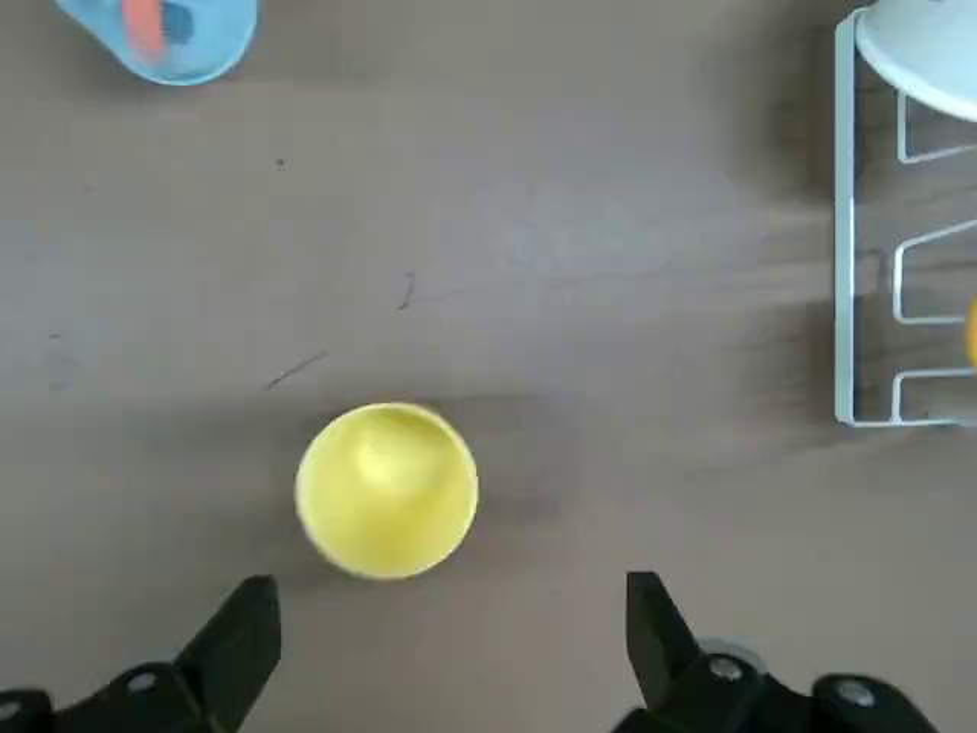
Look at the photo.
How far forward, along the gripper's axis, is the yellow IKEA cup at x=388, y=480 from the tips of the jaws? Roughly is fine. roughly 173 mm
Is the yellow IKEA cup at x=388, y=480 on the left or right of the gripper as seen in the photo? left
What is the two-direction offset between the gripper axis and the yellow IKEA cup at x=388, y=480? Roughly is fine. left: 49 mm, down: 28 mm
